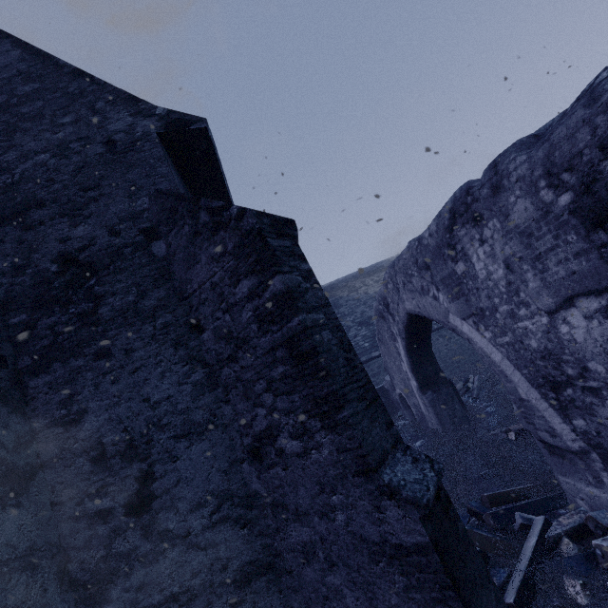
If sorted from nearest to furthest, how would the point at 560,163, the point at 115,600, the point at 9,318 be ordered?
the point at 560,163
the point at 115,600
the point at 9,318

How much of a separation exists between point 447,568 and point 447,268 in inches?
144

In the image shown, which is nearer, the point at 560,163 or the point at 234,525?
the point at 560,163

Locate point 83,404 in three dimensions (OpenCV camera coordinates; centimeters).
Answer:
(-245, 111, 337)

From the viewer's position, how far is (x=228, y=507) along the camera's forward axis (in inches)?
124

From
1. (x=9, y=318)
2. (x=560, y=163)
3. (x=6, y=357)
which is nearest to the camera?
(x=560, y=163)

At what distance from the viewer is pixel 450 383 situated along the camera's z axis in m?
9.44

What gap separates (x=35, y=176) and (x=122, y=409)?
3348 mm

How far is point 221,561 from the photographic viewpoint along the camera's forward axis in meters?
3.03

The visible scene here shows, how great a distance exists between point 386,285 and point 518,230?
4.68 meters

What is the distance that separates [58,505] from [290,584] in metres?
2.49

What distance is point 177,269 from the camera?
3660 millimetres

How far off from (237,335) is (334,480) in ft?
5.36

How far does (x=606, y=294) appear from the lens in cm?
255

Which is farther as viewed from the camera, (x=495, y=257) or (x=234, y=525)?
(x=495, y=257)

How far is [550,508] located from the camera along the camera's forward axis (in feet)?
14.3

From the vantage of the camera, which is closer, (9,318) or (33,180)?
(9,318)

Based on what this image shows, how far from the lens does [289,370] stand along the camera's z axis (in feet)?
9.29

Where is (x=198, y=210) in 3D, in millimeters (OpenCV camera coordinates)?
(-1170, -1033, 3357)

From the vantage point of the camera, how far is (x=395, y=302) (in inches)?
301

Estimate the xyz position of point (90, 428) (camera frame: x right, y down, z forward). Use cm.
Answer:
(-232, 136, 331)

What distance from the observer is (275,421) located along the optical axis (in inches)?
116

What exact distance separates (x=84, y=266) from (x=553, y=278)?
5.21 m
